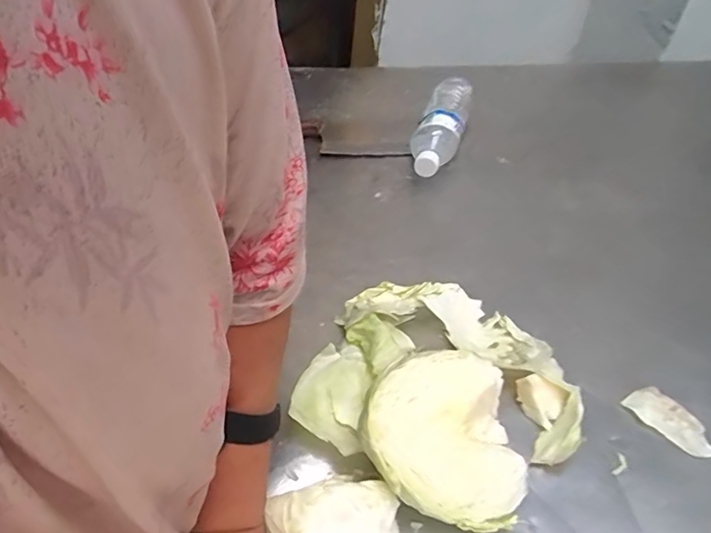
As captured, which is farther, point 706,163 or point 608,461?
point 706,163

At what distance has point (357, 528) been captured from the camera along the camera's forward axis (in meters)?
0.366

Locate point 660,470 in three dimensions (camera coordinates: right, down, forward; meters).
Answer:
(0.248, 0.170, 0.473)

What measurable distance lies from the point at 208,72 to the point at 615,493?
45.6 cm

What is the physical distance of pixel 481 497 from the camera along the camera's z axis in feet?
1.287

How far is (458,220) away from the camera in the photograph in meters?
0.677

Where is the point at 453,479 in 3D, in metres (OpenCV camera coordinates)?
(0.068, 0.155, 0.386)

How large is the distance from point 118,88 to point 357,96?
81.1 cm

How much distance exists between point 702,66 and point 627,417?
3.089 ft

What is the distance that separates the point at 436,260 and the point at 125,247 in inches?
19.65

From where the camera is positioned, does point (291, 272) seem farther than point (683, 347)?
No

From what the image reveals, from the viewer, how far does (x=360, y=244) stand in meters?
0.635

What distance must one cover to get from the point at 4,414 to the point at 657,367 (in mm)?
570

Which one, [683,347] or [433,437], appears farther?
[683,347]

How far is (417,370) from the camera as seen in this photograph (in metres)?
0.403

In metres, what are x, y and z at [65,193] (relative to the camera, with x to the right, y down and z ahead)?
(-0.079, -0.020, 0.127)

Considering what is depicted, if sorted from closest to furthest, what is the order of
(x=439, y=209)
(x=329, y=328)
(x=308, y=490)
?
(x=308, y=490) < (x=329, y=328) < (x=439, y=209)

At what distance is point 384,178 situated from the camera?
29.27 inches

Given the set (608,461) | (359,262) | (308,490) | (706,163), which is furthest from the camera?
(706,163)

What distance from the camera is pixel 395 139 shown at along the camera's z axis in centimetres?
80.3

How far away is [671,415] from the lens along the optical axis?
1.657 ft

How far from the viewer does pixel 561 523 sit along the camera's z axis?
42.8 cm

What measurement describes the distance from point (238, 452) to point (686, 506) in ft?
1.186
